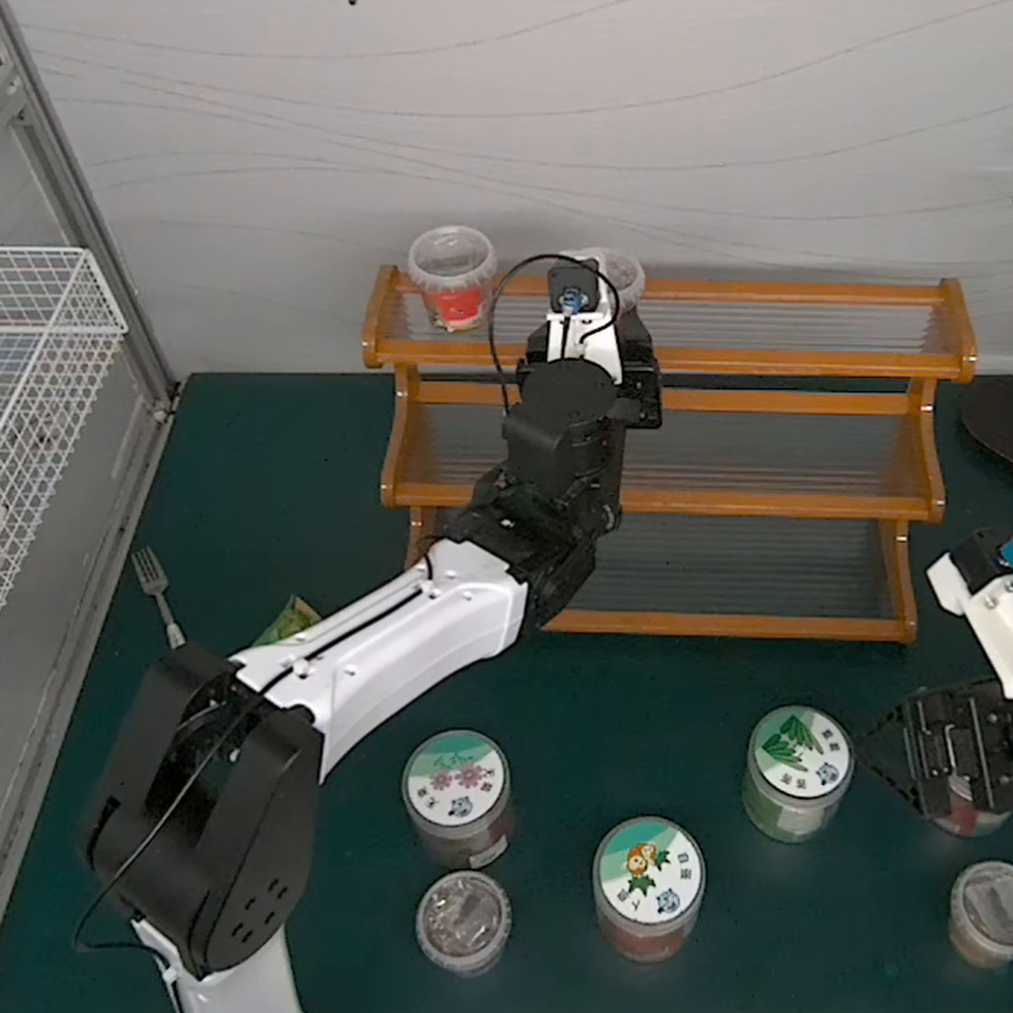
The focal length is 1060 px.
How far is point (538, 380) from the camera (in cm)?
64.8
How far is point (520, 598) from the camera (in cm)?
62.7
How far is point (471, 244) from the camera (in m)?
0.857
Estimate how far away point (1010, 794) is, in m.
0.558
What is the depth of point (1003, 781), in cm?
55.7
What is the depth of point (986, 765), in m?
0.552
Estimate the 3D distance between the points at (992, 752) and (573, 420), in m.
0.296
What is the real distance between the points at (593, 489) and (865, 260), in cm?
61.4
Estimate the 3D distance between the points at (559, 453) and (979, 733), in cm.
27.8
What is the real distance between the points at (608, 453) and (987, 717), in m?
0.268
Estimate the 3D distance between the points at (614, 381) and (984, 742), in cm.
34.4
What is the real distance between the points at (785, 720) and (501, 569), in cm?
34.5
